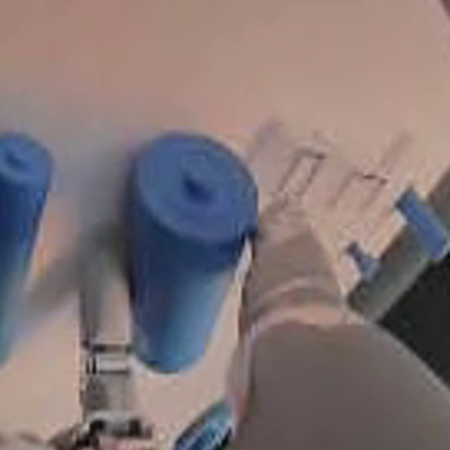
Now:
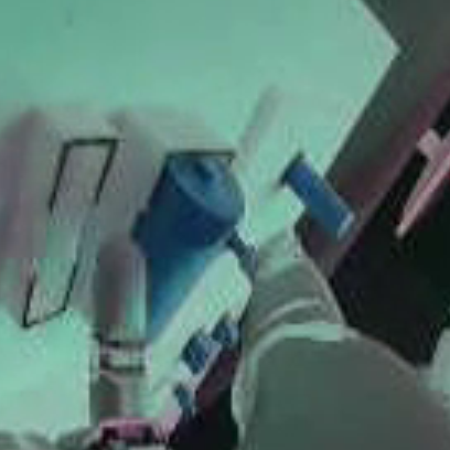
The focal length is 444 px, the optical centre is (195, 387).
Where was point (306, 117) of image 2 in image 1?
[421, 155]
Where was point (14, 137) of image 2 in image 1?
[259, 133]
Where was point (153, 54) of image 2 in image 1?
[348, 94]
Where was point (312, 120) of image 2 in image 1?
[424, 159]
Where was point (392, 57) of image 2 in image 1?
out of view
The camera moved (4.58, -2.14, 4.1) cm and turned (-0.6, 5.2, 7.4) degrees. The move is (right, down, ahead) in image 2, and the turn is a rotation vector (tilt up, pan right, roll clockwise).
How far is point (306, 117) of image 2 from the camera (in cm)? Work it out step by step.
In image 1: (421, 155)
Lens distortion: too large to triangulate
Estimated depth ≈ 22.2 cm
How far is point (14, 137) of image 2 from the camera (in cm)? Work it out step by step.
In image 1: (259, 133)
Lens distortion: too large to triangulate
Estimated depth ≈ 10.1 cm
